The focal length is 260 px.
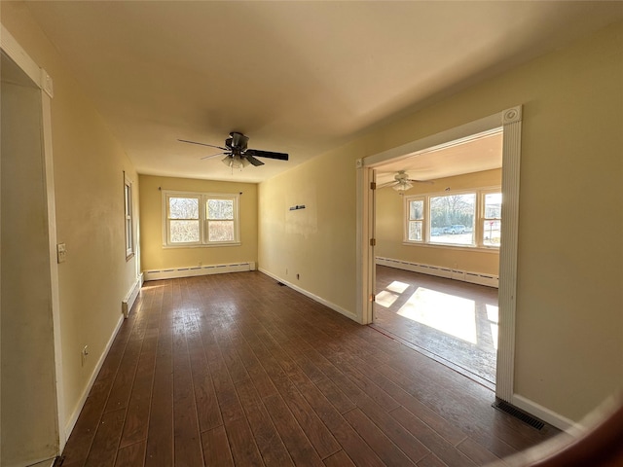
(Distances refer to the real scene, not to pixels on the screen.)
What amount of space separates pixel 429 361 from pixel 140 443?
2.34 meters

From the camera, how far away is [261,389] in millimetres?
2119

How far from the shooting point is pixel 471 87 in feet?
7.04

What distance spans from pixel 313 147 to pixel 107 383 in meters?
3.41

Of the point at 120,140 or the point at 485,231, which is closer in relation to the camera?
the point at 120,140

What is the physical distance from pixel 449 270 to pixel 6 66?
6.89m

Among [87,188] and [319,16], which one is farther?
[87,188]

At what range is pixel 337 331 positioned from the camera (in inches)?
125

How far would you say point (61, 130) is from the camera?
1.74 meters

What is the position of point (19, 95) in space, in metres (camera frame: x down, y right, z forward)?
(-0.73, -1.54, 1.40)

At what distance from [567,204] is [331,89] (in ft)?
6.02

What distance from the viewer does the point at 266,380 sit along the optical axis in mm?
2229

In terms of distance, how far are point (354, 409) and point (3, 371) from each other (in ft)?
6.75

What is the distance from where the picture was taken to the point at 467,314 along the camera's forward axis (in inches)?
146

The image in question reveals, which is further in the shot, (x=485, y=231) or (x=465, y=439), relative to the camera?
(x=485, y=231)

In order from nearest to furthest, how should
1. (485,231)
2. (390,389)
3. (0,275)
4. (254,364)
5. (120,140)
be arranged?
(0,275)
(390,389)
(254,364)
(120,140)
(485,231)

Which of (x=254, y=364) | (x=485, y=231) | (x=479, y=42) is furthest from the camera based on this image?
(x=485, y=231)

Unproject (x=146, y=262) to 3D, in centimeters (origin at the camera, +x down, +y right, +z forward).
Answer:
(64, -370, 593)

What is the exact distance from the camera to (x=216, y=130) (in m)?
3.03

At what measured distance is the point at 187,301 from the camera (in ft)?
14.5

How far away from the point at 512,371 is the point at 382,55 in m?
2.40

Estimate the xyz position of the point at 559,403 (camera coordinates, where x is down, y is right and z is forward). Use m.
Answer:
(1.10, 1.60, 1.71)

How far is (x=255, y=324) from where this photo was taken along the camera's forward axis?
341 cm
